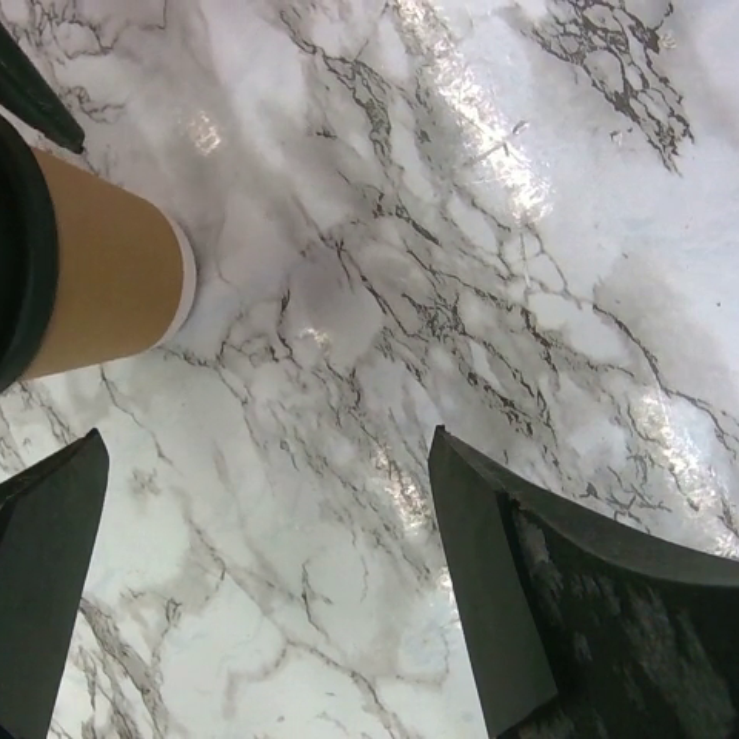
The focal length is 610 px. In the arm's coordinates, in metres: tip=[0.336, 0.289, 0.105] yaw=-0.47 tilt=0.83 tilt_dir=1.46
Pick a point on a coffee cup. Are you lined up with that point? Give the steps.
Coffee cup: at (103, 277)
Spot straight below the gripper: (359, 400)
Offset right in the picture: about -0.063 m
Offset up in the picture: about 0.045 m
Picture right, in the arm's axes = (cos(yaw), sin(yaw)) = (cos(-0.47), sin(-0.47)) = (0.892, -0.453)
Picture up, in the arm's axes = (-sin(yaw), cos(yaw)) = (0.453, 0.892)
Move = offset right * picture right + offset up * picture up = -0.063 * (0.892, -0.453) + 0.045 * (0.453, 0.892) = (-0.036, 0.069) m
Goal = tip + move = (0.336, 0.289) + (-0.036, 0.069) = (0.300, 0.358) m
Length of the move = sqrt((-0.036)^2 + 0.069^2) = 0.078 m
Lined up (within 0.02 m)? 0.078 >= 0.02, so no
